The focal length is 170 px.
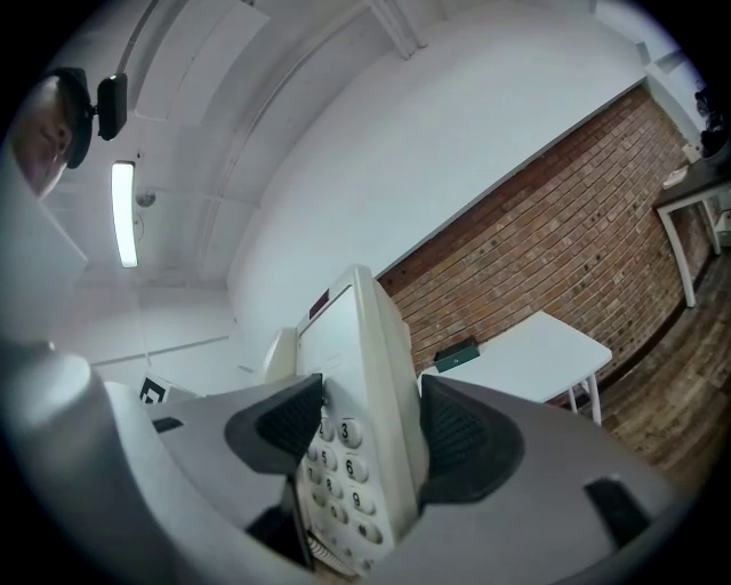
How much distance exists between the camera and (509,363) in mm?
562

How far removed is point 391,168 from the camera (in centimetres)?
95.0

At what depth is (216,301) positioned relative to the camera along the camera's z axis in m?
2.377

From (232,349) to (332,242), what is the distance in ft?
7.975

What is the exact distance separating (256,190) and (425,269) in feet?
6.850

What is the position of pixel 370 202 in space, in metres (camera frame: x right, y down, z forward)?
(0.016, -0.585, 1.043)

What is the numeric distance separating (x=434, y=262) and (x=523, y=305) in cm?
57.3

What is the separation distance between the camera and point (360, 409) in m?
0.079

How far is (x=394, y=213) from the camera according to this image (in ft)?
3.169

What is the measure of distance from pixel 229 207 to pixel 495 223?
2.616 meters

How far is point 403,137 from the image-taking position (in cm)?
88.1

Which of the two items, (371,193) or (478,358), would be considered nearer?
(478,358)

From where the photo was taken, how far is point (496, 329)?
33.19 inches

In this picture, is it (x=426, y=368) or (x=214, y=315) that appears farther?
(x=214, y=315)

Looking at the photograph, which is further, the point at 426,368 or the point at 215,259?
the point at 215,259

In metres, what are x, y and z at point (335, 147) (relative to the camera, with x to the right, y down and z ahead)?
(-0.271, -1.197, 1.165)

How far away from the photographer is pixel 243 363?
221.9cm

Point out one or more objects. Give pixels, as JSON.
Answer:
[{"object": "number keys", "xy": [355, 470]}]
